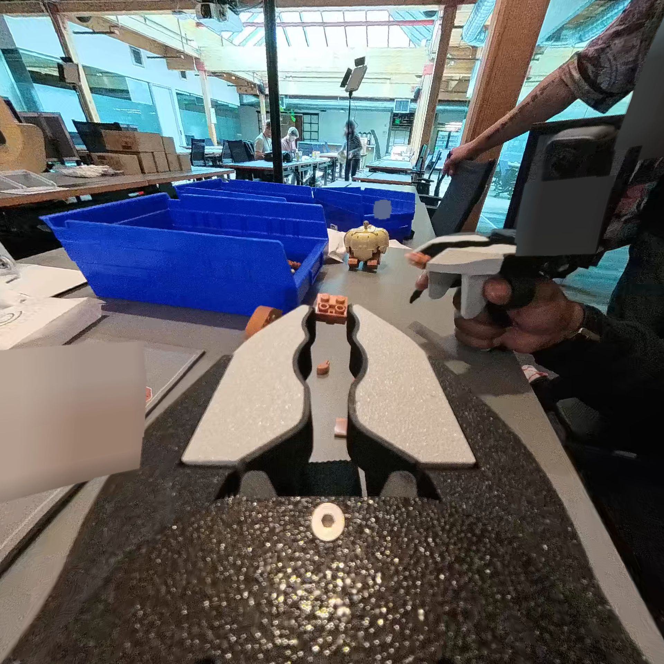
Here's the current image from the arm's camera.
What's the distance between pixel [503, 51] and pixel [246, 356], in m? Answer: About 1.800m, straight-line.
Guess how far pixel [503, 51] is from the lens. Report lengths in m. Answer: 1.190m from the camera.
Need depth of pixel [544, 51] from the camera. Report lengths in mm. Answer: I'd estimate 4142mm.
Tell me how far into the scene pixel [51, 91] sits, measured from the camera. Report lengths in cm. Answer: Looks like 477.9cm.
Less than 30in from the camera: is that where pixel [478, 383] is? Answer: Yes
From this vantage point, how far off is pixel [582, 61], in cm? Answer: I'd say 77.6cm.
